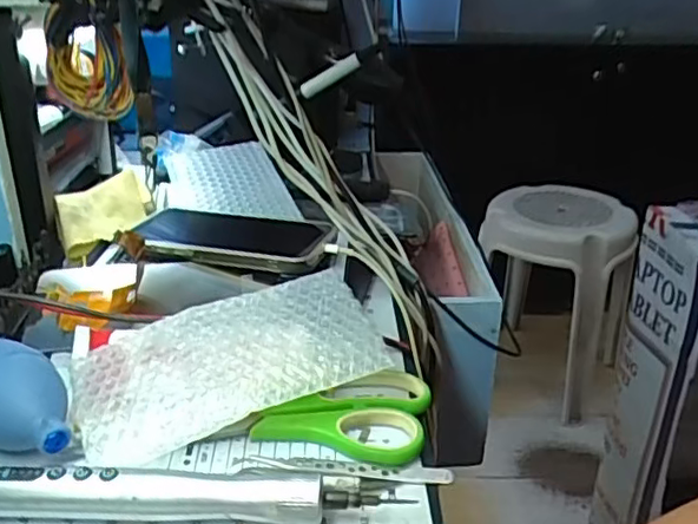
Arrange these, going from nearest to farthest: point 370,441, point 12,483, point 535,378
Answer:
point 12,483 < point 370,441 < point 535,378

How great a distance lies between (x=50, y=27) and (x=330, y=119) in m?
0.40

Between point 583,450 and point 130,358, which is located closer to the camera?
point 130,358

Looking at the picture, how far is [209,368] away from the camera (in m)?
0.37

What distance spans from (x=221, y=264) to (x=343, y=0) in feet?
1.47

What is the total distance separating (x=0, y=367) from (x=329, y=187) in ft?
0.87

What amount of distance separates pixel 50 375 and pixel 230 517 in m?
0.12

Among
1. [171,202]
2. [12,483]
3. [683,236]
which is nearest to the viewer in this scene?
[12,483]

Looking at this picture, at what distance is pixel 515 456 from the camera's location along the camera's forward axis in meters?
1.43

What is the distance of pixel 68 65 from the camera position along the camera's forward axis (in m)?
0.45

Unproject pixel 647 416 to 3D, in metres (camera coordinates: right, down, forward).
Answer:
(0.396, 0.204, 0.916)

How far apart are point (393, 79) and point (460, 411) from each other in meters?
0.36

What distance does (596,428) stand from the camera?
1.51m

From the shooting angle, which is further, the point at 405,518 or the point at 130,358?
the point at 130,358

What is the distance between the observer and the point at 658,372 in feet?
2.89

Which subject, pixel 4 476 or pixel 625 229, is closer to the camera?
pixel 4 476

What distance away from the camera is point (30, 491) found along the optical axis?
1.028 feet

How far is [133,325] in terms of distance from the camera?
0.41 m

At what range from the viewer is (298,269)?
0.46 metres

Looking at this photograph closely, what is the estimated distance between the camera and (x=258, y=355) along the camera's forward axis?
0.38 meters

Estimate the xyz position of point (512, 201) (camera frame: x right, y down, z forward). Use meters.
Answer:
(0.375, -0.140, 1.588)

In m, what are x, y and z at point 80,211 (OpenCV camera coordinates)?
(-0.208, -0.039, 0.537)

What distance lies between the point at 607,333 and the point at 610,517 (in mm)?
753
